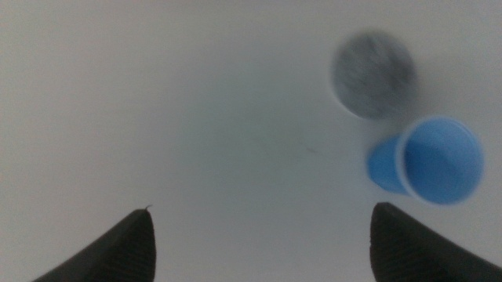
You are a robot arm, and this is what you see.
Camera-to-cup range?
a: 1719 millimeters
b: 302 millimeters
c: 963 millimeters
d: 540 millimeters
b
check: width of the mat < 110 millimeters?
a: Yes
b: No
a
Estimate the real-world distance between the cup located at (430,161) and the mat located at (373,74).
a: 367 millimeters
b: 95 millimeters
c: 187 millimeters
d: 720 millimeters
b
